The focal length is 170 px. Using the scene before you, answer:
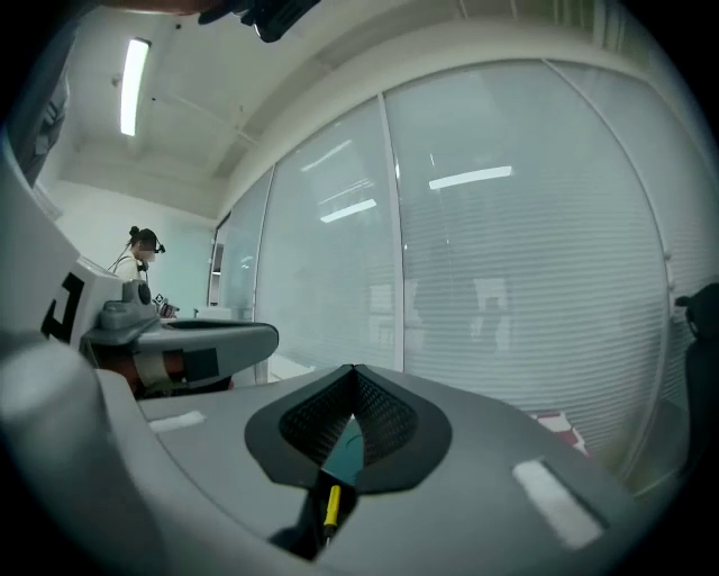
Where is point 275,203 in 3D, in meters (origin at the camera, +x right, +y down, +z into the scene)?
(-0.601, -0.583, 1.078)

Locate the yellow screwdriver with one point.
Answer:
(331,507)

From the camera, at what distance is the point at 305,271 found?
821 mm

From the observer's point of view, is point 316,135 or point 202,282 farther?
point 202,282

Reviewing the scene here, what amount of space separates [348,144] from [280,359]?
1.140 m

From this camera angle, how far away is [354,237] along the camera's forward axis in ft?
2.237

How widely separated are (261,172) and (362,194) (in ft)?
4.463

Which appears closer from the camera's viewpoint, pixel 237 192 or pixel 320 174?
pixel 320 174

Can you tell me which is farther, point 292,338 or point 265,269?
point 265,269

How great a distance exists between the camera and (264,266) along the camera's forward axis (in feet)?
3.460

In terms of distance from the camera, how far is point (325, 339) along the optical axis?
0.714m

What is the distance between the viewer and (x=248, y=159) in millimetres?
1729

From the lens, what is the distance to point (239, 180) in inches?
69.05

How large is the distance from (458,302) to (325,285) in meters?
0.531

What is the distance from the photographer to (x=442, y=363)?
1.533ft

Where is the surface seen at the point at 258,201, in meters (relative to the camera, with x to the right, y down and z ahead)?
(-0.869, -0.711, 1.256)

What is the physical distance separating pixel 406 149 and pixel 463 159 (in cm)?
24.5

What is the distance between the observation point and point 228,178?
2.266 meters
